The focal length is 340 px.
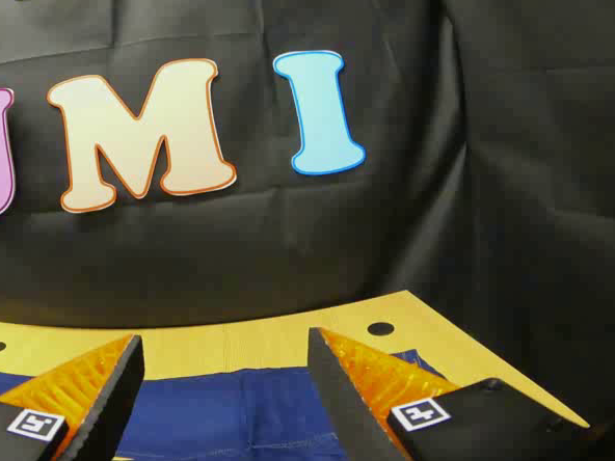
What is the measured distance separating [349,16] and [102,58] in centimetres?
59.3

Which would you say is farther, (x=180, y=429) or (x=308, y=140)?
(x=308, y=140)

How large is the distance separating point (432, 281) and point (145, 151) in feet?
2.730

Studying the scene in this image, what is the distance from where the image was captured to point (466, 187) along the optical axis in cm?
86.7

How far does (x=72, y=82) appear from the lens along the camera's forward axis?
1.536ft

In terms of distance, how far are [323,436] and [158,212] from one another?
53.3cm

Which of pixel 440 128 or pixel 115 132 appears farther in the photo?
pixel 440 128

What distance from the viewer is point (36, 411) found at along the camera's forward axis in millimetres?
61

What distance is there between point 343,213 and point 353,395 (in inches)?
25.62

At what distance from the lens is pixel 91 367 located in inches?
4.06

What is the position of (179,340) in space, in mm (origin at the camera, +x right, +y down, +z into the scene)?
(-255, 272, 640)

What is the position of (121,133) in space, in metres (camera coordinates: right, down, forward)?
(-0.344, -0.204, 0.531)

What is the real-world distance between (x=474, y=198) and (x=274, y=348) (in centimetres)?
67.2

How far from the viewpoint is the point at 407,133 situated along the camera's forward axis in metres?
0.761

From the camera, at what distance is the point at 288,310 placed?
761 mm

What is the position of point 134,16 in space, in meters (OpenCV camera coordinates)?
(-0.335, -0.508, 0.493)

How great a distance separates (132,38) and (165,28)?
75 mm

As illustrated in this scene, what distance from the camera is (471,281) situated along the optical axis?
89.0 centimetres

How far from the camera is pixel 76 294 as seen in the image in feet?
1.930

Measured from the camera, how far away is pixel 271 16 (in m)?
0.602

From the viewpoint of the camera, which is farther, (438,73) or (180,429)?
(438,73)
